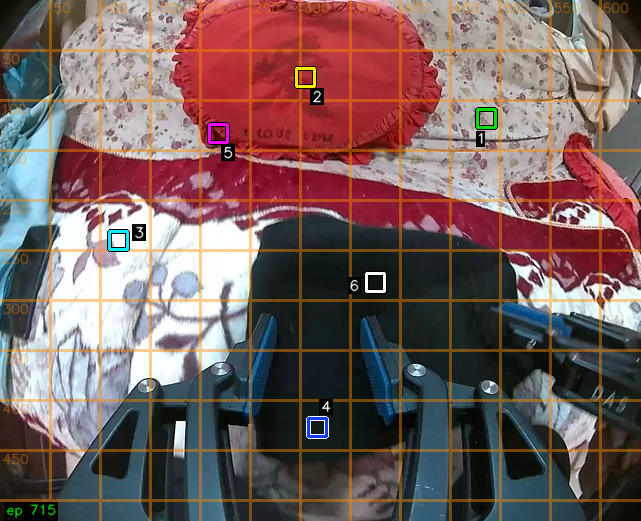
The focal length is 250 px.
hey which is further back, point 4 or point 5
point 5
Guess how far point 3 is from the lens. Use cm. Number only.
20.2
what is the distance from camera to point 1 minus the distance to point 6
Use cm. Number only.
24.6
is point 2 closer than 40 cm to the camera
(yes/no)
yes
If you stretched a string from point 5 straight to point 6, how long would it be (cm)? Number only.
38.8
